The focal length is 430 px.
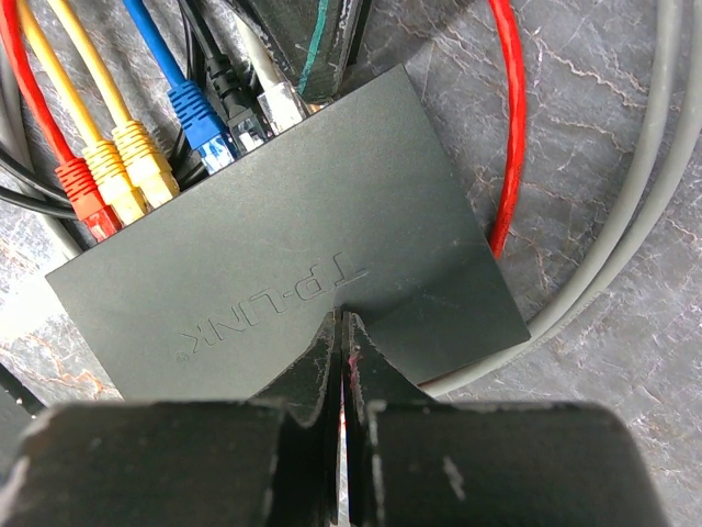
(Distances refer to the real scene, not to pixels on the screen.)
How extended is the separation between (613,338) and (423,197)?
105mm

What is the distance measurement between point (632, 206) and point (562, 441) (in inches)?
5.63

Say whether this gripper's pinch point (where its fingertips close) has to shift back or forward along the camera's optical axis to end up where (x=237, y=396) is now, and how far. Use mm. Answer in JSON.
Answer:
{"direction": "forward", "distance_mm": 22}

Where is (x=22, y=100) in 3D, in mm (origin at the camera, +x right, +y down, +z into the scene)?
(-139, -70, 181)

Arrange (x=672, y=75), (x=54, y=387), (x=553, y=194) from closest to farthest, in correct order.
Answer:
1. (x=672, y=75)
2. (x=553, y=194)
3. (x=54, y=387)

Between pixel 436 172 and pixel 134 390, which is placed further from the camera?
pixel 134 390

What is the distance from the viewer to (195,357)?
6.64 inches

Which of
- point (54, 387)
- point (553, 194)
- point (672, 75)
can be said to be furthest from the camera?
point (54, 387)

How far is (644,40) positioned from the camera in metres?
0.139

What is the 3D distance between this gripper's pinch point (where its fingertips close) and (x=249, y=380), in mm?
48

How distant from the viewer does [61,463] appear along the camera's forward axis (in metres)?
0.032

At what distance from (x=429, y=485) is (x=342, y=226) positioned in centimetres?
11.8

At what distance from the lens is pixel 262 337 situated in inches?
6.36

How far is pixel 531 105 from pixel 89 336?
0.631ft

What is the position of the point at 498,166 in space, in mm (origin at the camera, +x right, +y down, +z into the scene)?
(56, -37, 159)

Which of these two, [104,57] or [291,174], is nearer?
[291,174]

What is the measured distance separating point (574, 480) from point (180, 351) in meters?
0.162

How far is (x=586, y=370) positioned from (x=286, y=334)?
126mm

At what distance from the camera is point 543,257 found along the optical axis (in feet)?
0.549

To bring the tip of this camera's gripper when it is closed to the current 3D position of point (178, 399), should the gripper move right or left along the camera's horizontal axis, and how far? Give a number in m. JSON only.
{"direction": "left", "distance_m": 0.068}

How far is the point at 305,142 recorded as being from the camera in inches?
5.49

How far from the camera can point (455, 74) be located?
15.1cm

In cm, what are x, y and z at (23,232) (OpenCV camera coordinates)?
(-15.5, -1.5, 20.2)

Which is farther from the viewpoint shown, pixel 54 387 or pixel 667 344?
pixel 54 387

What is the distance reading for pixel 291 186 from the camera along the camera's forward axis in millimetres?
144

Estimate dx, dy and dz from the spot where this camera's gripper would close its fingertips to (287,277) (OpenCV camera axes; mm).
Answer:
(-20, -16, 4)

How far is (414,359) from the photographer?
0.504ft
